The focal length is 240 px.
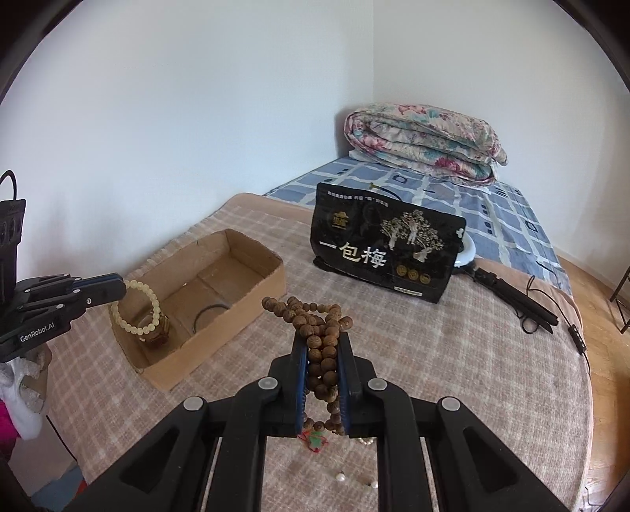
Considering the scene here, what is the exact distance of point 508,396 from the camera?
22.4 centimetres

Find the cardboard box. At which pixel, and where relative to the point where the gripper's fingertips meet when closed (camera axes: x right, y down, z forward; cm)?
(252, 305), offset (-9.0, 0.7, 19.3)

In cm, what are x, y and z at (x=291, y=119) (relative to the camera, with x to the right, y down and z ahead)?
(-9.3, -54.8, 72.8)

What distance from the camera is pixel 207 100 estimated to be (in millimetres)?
432

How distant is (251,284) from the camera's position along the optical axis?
39.5 centimetres

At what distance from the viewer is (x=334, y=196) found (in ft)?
1.196

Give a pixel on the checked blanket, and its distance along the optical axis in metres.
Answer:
[453, 355], 0.292 metres

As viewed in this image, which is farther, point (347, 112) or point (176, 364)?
point (347, 112)

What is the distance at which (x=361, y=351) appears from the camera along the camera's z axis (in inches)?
12.09

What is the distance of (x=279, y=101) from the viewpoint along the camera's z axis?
64.0 cm

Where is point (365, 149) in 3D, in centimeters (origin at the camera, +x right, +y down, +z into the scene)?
(22.3, -57.3, 100.0)

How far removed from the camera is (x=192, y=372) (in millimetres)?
276

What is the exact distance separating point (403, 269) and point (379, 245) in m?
0.053

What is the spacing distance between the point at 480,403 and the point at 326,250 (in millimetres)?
337

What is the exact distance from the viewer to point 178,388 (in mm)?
255

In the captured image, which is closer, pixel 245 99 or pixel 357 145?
pixel 245 99

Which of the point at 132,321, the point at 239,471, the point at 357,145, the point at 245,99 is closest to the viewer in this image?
the point at 239,471

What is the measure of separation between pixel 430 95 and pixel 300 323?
1551 mm

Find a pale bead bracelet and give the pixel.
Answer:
(136, 307)

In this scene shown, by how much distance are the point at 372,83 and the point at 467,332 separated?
151.2 centimetres
